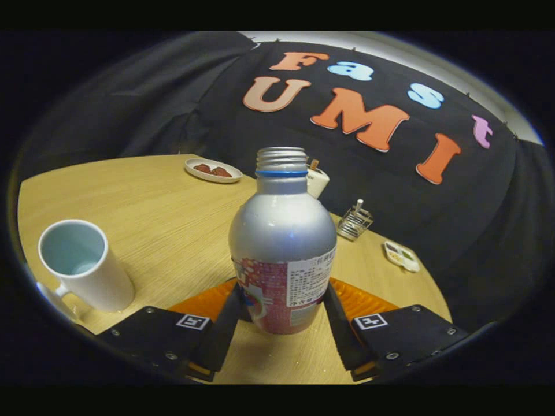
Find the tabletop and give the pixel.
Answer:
(164, 220)

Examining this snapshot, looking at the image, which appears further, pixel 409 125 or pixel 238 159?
pixel 238 159

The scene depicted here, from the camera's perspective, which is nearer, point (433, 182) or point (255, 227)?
point (255, 227)

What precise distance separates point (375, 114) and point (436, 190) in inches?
18.69

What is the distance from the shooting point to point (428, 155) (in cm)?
58.1

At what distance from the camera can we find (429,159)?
584mm

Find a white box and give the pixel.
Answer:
(318,181)

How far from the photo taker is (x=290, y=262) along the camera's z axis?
0.278 ft

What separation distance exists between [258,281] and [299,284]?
0.02m

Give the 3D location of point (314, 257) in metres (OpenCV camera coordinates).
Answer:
(0.018, 0.028, 0.088)

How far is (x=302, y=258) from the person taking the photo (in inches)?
3.36

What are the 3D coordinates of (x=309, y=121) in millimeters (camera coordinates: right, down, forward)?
(136, -432, 721)

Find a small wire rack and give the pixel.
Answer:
(354, 222)

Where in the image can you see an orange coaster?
[360, 300]

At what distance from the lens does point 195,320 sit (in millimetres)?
66

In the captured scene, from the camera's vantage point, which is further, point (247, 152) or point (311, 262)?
point (247, 152)

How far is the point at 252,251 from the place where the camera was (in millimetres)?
87

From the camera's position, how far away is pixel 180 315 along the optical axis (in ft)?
0.22

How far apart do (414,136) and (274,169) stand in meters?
0.85

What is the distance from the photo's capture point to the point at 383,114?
608 millimetres

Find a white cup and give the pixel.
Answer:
(84, 264)

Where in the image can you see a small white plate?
(213, 170)

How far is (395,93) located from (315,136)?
0.49 meters
